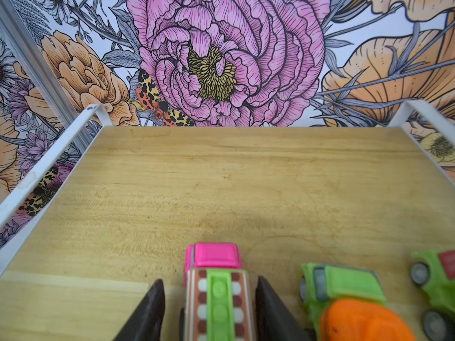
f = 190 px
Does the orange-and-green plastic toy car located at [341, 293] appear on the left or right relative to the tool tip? Right for the orange-and-green plastic toy car located at [341, 293].
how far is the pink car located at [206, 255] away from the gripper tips Around 1.9 cm, I'd say.
